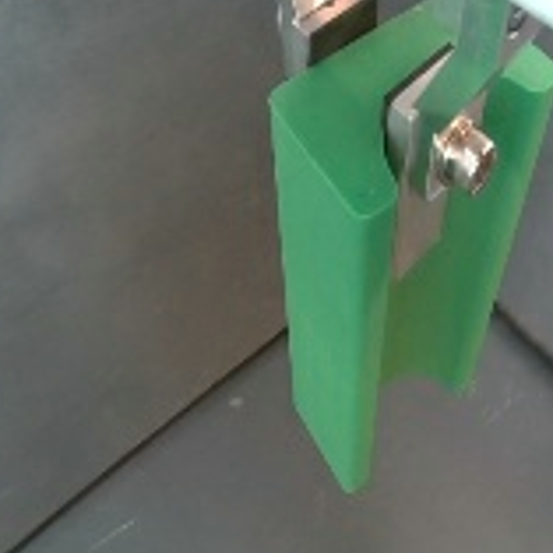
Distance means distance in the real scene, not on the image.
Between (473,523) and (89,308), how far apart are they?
251mm

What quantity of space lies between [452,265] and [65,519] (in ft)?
0.877

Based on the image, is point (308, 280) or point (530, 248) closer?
point (308, 280)

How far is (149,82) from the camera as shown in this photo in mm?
355

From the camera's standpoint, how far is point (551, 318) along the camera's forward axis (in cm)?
37.3

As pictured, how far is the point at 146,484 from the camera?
0.345 metres

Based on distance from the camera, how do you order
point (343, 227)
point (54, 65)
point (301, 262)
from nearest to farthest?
point (343, 227) < point (301, 262) < point (54, 65)

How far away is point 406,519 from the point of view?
0.325 meters

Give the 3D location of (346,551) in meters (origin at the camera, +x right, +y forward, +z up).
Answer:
(0.042, 0.317, -0.122)

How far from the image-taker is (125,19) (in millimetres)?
349

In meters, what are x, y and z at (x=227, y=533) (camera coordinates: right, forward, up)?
(-0.029, 0.326, -0.115)

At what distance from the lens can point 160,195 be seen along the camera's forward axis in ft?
1.170

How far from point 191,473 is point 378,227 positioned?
0.260 meters

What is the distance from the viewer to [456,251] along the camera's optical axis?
0.172 metres

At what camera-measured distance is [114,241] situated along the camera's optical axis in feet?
1.132

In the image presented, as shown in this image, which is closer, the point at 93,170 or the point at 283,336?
the point at 93,170

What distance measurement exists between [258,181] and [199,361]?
10.0cm

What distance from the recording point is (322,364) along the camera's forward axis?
17.2 centimetres

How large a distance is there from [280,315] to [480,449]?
0.153 metres

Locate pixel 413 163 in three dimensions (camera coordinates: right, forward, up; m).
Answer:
(0.031, 0.125, 0.019)

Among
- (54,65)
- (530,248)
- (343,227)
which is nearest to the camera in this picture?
(343,227)

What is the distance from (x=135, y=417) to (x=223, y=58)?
0.184 m

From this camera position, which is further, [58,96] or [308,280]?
[58,96]
